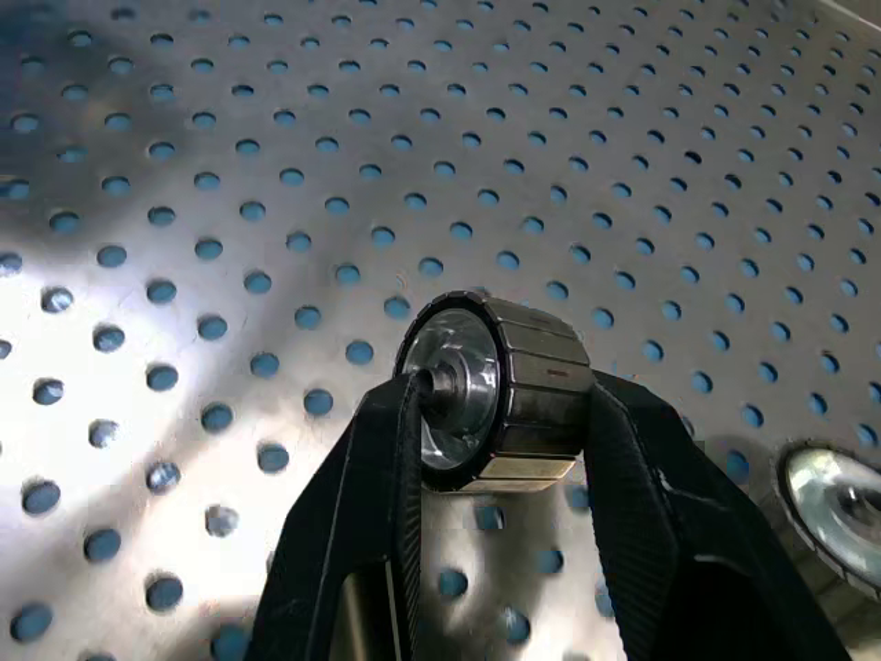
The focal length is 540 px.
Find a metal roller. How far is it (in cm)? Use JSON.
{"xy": [505, 365], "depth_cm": 9.0}
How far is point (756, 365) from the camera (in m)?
0.159
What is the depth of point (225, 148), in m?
0.158
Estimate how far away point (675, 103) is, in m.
0.209
